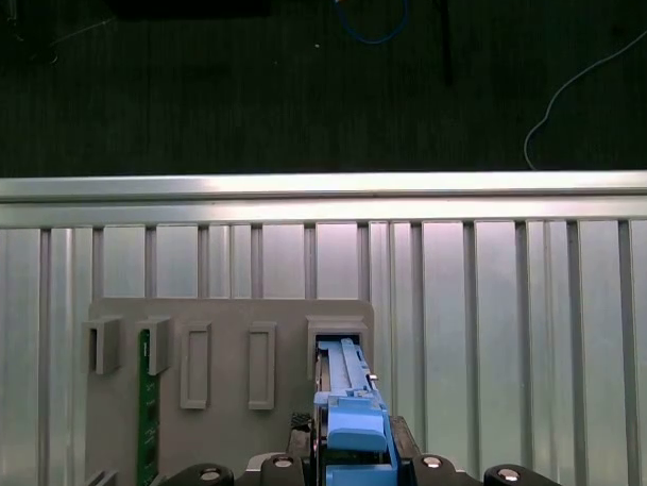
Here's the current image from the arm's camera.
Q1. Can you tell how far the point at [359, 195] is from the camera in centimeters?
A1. About 31.7 centimetres

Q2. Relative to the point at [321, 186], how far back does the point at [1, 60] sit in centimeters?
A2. About 82.9 centimetres

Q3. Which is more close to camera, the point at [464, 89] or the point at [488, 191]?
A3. The point at [488, 191]

